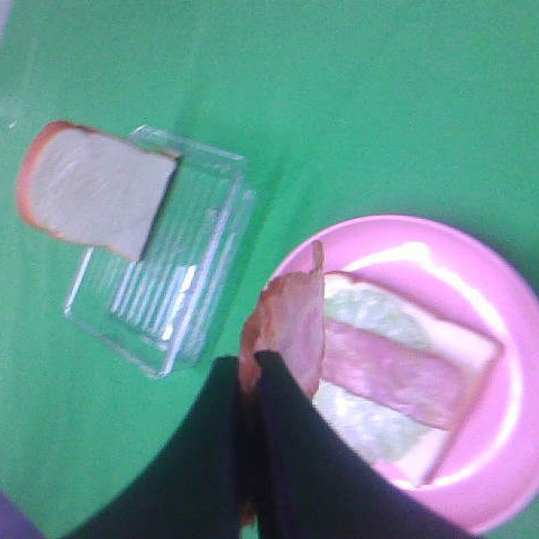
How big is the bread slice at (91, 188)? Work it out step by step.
Actual size ≈ 13.0 cm
Edge pixels: (21, 165), (156, 211)
Apparent size = √((156 - 21)² + (211 - 165)²) = 143 px
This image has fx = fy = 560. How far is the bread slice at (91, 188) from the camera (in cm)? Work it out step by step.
Distance = focal length × actual size / apparent size = 560 × 13.0 / 143 = 50.9 cm
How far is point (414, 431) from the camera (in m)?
0.364
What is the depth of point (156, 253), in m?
0.531
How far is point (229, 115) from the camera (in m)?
0.516
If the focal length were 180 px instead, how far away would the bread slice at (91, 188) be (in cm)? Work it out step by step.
Distance = focal length × actual size / apparent size = 180 × 13.0 / 143 = 16.4 cm
